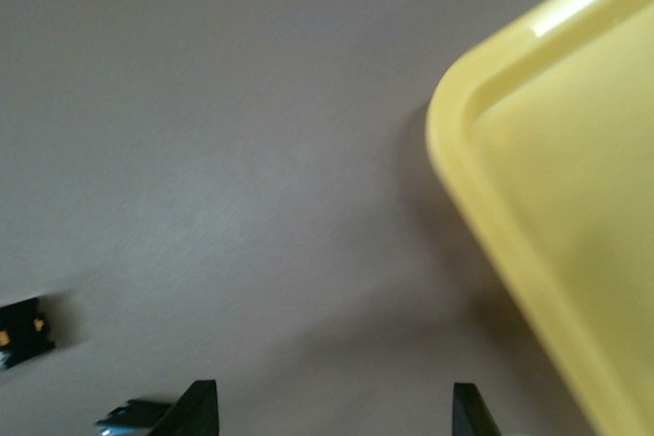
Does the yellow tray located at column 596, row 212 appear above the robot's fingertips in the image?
yes
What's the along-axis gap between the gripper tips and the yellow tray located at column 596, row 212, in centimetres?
6.2
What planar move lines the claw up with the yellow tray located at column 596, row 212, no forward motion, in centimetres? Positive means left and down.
(-12.5, -6.5)
